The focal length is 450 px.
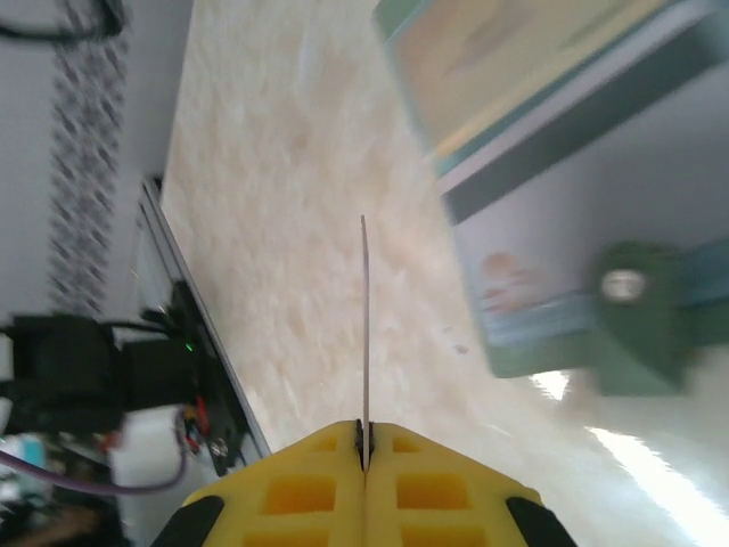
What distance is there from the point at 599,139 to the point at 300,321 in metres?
0.196

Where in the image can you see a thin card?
(366,319)

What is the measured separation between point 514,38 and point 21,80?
542mm

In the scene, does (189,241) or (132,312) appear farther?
(132,312)

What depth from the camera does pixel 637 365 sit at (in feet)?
0.384

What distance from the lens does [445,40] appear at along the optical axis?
18.1 centimetres

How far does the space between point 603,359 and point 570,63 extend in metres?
0.092

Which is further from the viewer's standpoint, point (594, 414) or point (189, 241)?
point (189, 241)

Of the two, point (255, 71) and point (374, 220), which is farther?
point (255, 71)

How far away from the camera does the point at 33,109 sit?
495 millimetres

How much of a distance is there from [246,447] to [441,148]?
10.98 inches

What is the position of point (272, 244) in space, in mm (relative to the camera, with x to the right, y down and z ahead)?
(-63, -23, 306)

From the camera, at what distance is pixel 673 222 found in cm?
11.6

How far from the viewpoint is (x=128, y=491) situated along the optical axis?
36.6 centimetres

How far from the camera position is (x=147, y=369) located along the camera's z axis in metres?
0.367

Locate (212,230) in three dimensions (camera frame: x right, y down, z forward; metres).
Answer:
(-0.135, -0.042, 0.396)

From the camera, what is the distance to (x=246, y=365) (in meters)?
0.344

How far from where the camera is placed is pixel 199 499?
0.063 meters
